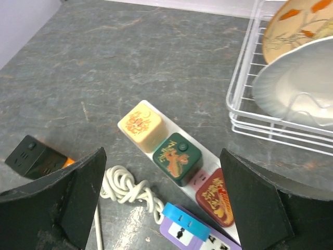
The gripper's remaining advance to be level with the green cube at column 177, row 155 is 7.5 centimetres.
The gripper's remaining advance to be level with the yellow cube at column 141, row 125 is 12.9 centimetres.
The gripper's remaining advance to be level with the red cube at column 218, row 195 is 1.7 centimetres.
